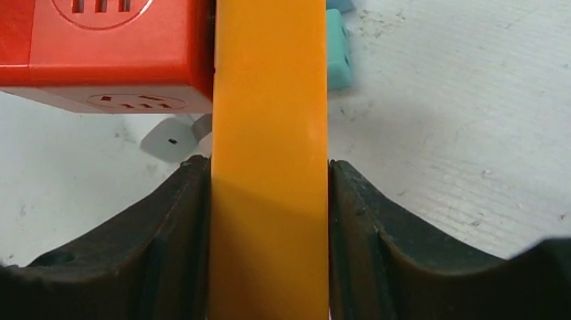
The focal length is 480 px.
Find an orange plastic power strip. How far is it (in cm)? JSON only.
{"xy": [266, 310], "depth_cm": 11.9}
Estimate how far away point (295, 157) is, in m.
0.124
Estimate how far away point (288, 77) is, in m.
0.127
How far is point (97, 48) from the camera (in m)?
0.122
